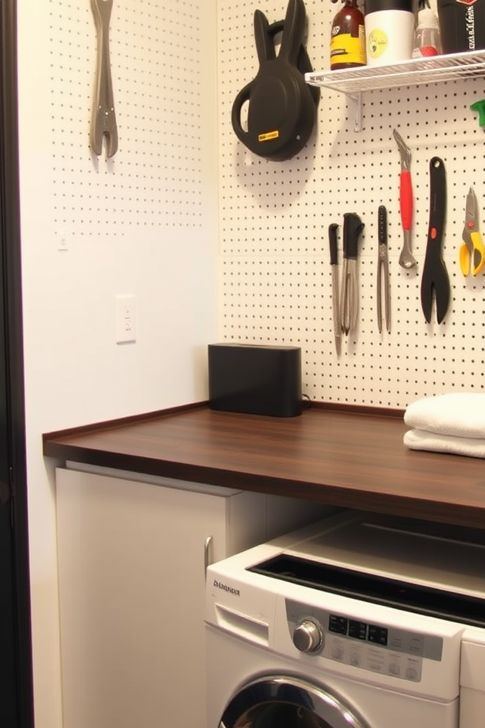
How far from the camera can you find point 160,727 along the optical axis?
6.72 ft

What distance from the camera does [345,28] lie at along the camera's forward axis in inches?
87.8

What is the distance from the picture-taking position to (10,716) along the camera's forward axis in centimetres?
211

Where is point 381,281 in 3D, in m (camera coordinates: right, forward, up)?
(0.37, 2.39, 0.22)

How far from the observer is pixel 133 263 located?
241 cm

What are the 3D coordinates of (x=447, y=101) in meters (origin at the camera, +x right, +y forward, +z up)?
(0.51, 2.25, 0.65)

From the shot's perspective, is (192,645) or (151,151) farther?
(151,151)

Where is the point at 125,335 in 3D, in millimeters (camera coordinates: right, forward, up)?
(-308, 2391, 75)

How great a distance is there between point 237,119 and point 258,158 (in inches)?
5.8

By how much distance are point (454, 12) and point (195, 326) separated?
1.10 m

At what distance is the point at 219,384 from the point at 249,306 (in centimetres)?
27

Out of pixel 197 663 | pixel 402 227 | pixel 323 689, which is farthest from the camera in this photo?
pixel 402 227

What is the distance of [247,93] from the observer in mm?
2508

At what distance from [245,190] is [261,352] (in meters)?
0.52

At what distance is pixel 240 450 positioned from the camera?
2.04 m

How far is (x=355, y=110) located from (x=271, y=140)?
0.23m

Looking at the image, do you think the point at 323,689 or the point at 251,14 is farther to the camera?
the point at 251,14

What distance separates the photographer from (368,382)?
2.46m

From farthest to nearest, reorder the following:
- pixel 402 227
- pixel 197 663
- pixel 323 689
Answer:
pixel 402 227, pixel 197 663, pixel 323 689

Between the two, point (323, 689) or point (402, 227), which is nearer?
point (323, 689)

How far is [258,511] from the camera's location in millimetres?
1963

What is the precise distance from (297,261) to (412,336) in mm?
416

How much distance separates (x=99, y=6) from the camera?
7.36 feet
